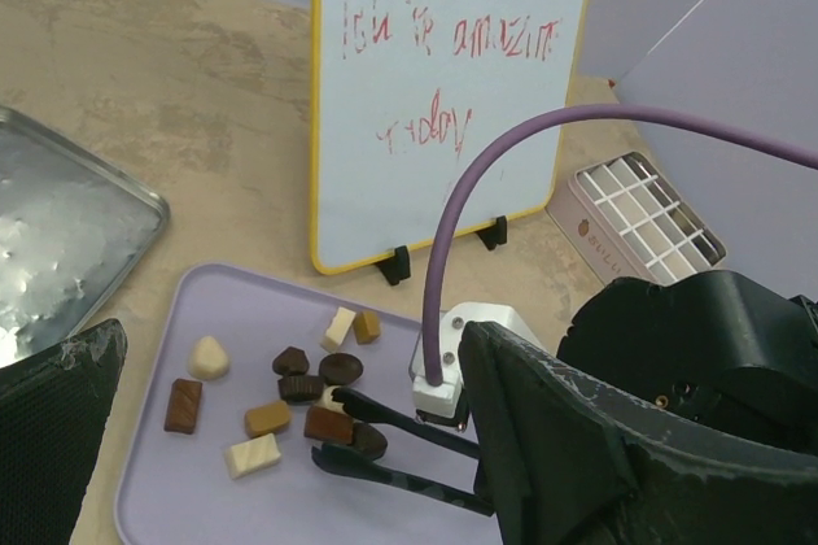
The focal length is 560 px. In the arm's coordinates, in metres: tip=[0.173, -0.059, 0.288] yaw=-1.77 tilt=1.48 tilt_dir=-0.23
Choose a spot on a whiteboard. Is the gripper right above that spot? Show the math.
Whiteboard: at (449, 7)
Where the gripper would land: (162, 521)
Offset right in the image: about 0.144 m
Offset up in the image: about 0.369 m
Image right, in the arm's axes = (cos(yaw), sin(yaw)) = (cos(-1.77), sin(-1.77)) = (-0.198, -0.980)
Image up, in the arm's axes = (-sin(yaw), cos(yaw)) = (0.980, -0.198)
Move = offset right * image right + offset up * image up = 0.144 * (-0.198, -0.980) + 0.369 * (0.980, -0.198) = (0.333, -0.214) m
New position = tip + move = (0.173, -0.059) + (0.333, -0.214) = (0.506, -0.273) m
Distance to move = sqrt(0.333^2 + (-0.214)^2) = 0.396 m
Lined up (within 0.02 m)? 0.396 >= 0.02, so no
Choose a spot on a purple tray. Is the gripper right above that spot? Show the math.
Purple tray: at (289, 505)
Where the gripper would land: (162, 521)
Offset right in the image: about 0.085 m
Offset up in the image: about 0.016 m
Image right, in the arm's axes = (cos(yaw), sin(yaw)) = (cos(-1.77), sin(-1.77)) = (-0.198, -0.980)
Image up, in the arm's axes = (-sin(yaw), cos(yaw)) = (0.980, -0.198)
Move = offset right * image right + offset up * image up = 0.085 * (-0.198, -0.980) + 0.016 * (0.980, -0.198) = (-0.001, -0.086) m
New position = tip + move = (0.173, -0.059) + (-0.001, -0.086) = (0.172, -0.145) m
Distance to move = sqrt((-0.001)^2 + (-0.086)^2) = 0.086 m
Lined up (within 0.02 m)? 0.086 >= 0.02, so no
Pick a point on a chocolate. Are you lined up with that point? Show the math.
Chocolate: at (338, 369)
Where the gripper would land: (162, 521)
Offset right in the image: about 0.116 m
Offset up in the image: about 0.115 m
Image right, in the arm's axes = (cos(yaw), sin(yaw)) = (cos(-1.77), sin(-1.77)) = (-0.198, -0.980)
Image up, in the arm's axes = (-sin(yaw), cos(yaw)) = (0.980, -0.198)
Move = offset right * image right + offset up * image up = 0.116 * (-0.198, -0.980) + 0.115 * (0.980, -0.198) = (0.090, -0.136) m
New position = tip + move = (0.173, -0.059) + (0.090, -0.136) = (0.263, -0.195) m
Distance to move = sqrt(0.090^2 + (-0.136)^2) = 0.163 m
Lined up (within 0.02 m)? 0.163 >= 0.02, so no
